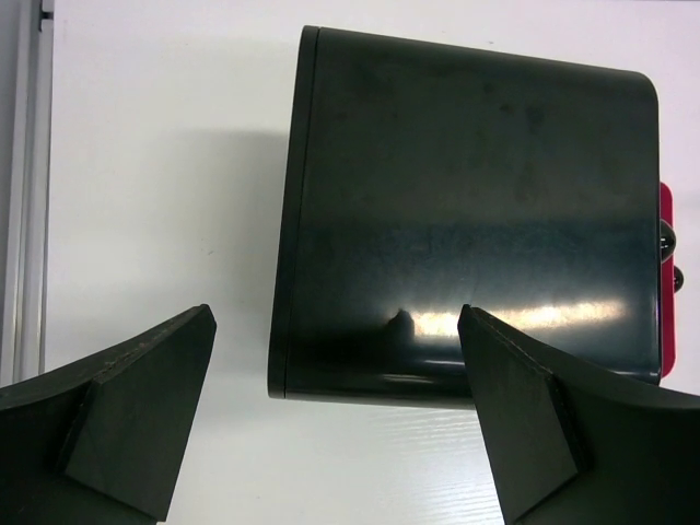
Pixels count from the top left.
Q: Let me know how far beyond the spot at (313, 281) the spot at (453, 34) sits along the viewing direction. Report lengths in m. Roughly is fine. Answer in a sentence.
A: Depth difference is 0.22 m.
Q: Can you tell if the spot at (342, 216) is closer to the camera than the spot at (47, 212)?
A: yes
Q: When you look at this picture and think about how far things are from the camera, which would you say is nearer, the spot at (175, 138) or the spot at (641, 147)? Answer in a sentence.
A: The spot at (641, 147) is nearer the lens.
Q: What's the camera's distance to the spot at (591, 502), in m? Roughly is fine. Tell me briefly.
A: Estimated at 0.07 m.
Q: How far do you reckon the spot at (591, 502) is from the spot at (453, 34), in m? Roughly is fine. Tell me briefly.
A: Just about 0.44 m.
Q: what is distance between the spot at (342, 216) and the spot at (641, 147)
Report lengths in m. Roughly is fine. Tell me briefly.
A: Looks like 0.16 m.
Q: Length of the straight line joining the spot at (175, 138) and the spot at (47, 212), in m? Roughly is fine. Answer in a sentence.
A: It comes to 0.12 m.
